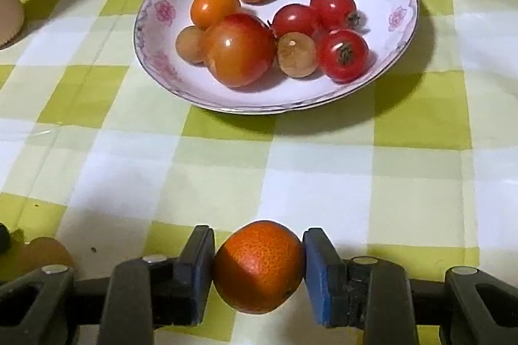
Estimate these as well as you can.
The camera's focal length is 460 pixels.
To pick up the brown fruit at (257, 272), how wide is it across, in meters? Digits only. 0.029
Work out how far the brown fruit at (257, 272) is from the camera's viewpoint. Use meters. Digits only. 0.129
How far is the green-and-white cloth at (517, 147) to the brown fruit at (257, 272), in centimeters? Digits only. 17.7
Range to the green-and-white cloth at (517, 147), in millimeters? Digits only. 225
